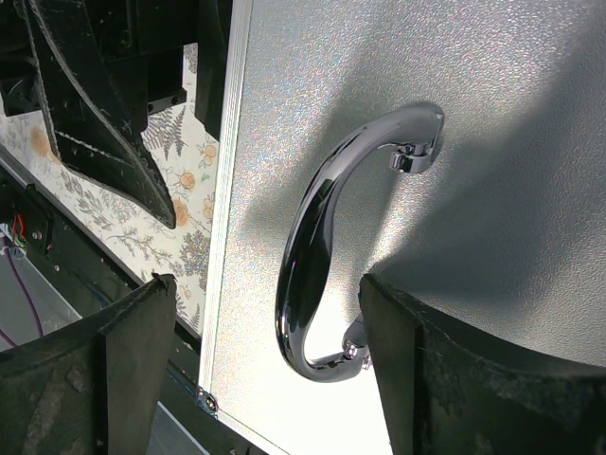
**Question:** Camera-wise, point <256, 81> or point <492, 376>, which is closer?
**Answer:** Point <492, 376>

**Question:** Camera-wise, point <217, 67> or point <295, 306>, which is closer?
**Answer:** Point <295, 306>

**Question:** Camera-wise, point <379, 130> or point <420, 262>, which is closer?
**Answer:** Point <379, 130>

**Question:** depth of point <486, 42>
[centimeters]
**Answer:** 11.7 cm

